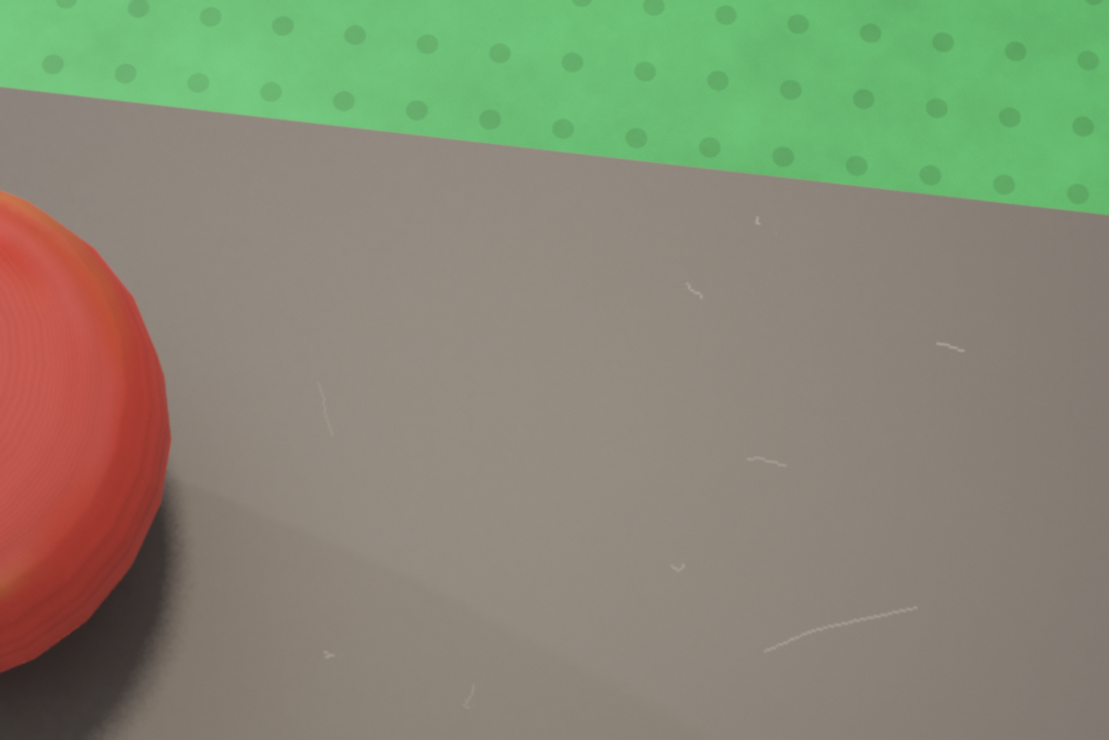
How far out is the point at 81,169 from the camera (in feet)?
1.696

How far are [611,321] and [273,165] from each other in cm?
6.5

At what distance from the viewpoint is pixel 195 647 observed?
48.9 centimetres

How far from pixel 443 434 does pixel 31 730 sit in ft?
0.274

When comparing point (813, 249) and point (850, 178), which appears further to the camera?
point (850, 178)

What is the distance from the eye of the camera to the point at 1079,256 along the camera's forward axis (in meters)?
0.515

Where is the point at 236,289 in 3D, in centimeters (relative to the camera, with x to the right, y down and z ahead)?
(-5.4, -1.4, 51.0)

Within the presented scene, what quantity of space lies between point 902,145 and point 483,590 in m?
1.309

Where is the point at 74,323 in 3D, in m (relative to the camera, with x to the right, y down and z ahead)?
(-0.071, -0.007, 0.441)

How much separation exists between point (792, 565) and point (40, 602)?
0.128 metres

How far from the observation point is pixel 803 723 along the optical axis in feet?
1.597

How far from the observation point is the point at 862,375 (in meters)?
0.507

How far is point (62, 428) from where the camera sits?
0.434 m

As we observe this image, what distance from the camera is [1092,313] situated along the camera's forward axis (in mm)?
511

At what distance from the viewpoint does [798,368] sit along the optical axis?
50.7cm

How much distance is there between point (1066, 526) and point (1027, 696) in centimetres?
3.0

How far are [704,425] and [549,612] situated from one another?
0.042m

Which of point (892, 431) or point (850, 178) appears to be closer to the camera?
point (892, 431)

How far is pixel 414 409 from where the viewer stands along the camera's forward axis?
50.3 centimetres

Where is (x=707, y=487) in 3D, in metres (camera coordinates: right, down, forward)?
(0.026, 0.020, 0.500)

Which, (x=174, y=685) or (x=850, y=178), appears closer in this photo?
(x=174, y=685)
